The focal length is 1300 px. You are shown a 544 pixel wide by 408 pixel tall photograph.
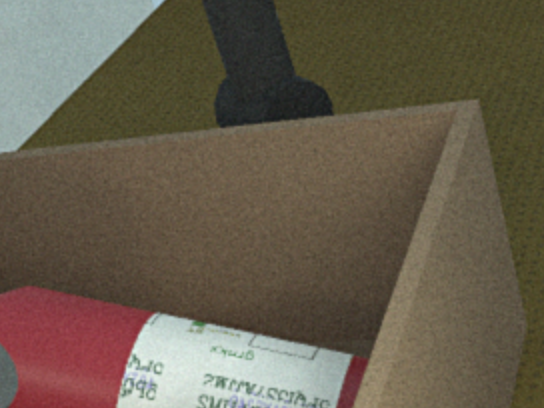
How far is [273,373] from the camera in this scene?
2.284 feet

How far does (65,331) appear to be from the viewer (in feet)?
2.350

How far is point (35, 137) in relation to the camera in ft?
4.496

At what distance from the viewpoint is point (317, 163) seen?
32.36 inches

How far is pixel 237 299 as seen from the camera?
2.954 ft

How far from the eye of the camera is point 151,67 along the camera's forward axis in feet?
4.783
